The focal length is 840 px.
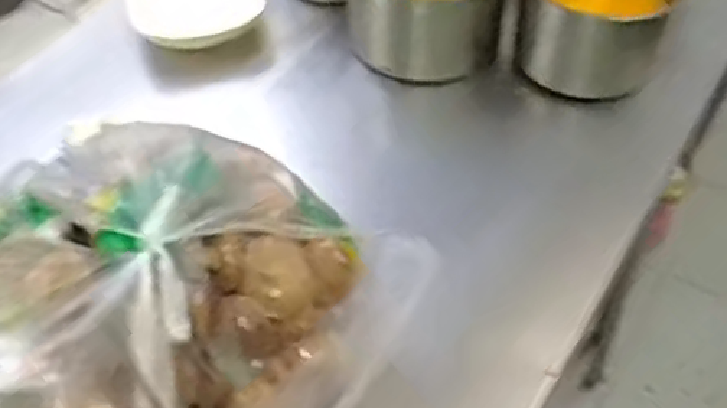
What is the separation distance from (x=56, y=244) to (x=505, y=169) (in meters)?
0.573

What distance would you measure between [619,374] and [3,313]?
1.271 metres

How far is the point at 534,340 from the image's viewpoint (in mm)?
1031

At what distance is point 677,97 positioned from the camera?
910mm

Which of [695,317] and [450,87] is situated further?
[695,317]

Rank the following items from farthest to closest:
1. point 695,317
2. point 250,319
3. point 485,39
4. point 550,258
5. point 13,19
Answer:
point 13,19 > point 695,317 > point 550,258 > point 485,39 > point 250,319

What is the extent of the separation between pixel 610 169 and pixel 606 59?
15.1 centimetres

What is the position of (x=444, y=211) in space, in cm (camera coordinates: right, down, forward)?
(9.8, 0.8, 101.0)

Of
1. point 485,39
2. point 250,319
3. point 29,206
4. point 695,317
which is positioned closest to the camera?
point 29,206

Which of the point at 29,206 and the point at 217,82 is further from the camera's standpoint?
the point at 217,82

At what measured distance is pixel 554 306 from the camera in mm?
1032

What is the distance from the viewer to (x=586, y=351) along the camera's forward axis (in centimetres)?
157.2

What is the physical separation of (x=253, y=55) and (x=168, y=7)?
0.363 feet

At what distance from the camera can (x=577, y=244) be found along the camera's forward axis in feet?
3.321

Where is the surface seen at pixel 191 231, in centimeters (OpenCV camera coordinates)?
(-12.2, 1.9, 59.3)

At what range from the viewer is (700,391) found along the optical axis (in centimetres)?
155.9

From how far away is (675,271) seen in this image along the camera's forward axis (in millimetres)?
1693

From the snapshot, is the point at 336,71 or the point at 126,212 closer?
the point at 126,212

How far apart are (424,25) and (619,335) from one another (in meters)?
0.908

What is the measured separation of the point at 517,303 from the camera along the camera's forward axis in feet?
3.393

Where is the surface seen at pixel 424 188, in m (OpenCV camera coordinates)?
(0.073, -0.019, 1.000)

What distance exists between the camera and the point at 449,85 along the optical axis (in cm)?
95.2

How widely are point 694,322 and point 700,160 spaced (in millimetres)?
414
